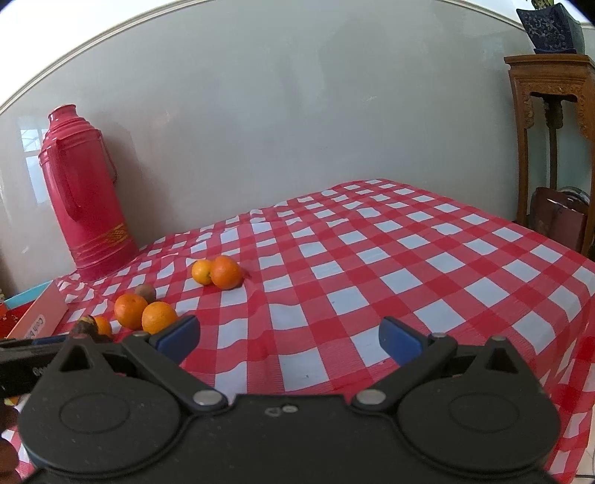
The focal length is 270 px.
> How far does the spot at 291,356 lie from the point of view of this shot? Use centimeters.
19.1 centimeters
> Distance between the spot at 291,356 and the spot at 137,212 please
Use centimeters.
53.3 centimeters
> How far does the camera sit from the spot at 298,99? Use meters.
0.539 meters
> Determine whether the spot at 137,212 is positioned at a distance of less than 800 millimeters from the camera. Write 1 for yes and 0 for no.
1
